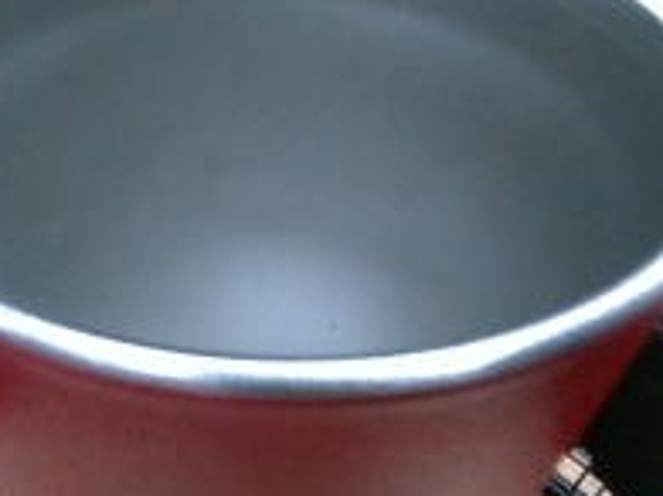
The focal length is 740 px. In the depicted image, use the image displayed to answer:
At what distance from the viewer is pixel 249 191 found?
11.8cm

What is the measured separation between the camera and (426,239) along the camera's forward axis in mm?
112

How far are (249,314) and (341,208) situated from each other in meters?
0.023

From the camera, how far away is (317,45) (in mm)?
107

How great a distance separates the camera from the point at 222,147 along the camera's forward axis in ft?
0.375

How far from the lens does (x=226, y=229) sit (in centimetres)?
12.0

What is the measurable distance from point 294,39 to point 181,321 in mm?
48

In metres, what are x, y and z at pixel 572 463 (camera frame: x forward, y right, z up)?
(0.196, 0.059, -0.054)

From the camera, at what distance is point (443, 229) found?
11.0 cm

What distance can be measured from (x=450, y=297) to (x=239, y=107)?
0.042 metres

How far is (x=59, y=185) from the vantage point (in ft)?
0.322

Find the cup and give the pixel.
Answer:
[287,368]

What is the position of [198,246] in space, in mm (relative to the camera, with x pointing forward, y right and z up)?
(119, -22, 0)

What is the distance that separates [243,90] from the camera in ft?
0.362
